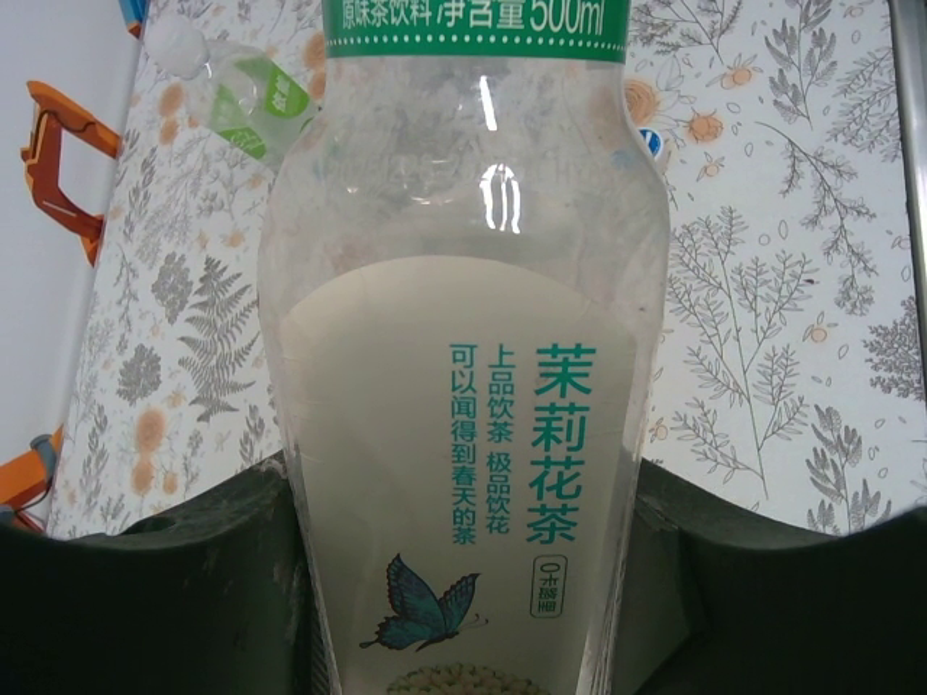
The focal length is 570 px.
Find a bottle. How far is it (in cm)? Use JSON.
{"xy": [242, 97], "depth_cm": 39.6}
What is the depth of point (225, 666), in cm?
6.6
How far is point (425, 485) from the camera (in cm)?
7.5
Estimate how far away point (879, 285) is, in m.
0.300
